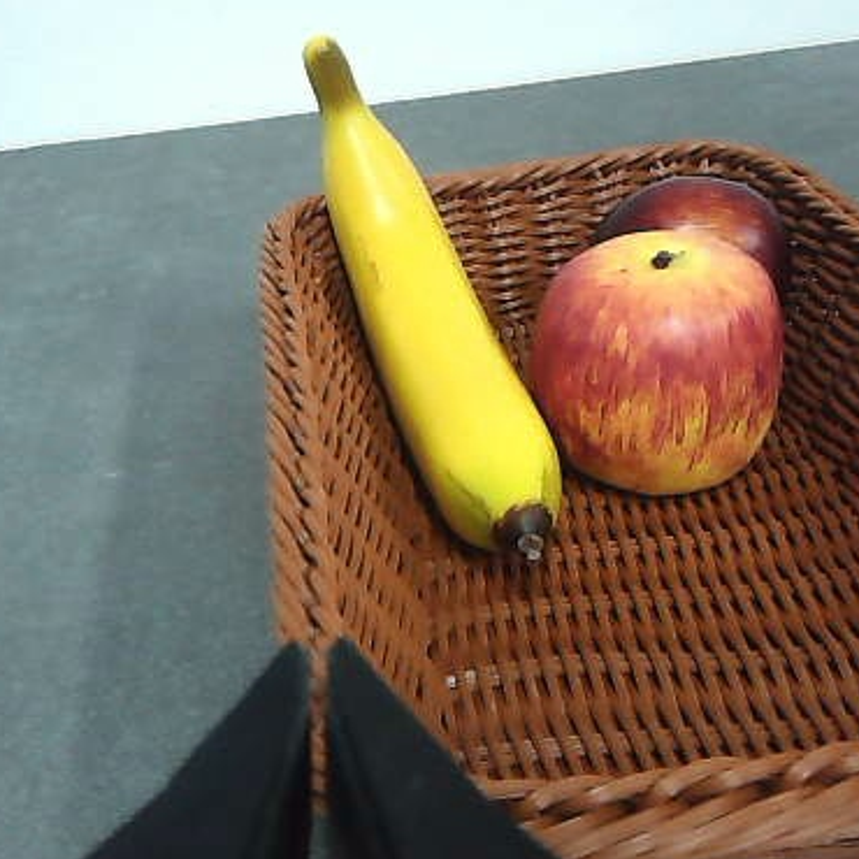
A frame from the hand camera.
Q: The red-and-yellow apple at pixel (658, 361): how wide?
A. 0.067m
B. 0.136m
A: A
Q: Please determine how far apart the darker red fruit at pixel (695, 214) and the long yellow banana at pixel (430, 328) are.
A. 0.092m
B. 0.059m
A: A
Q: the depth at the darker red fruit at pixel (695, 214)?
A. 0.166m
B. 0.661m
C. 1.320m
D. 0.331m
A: D
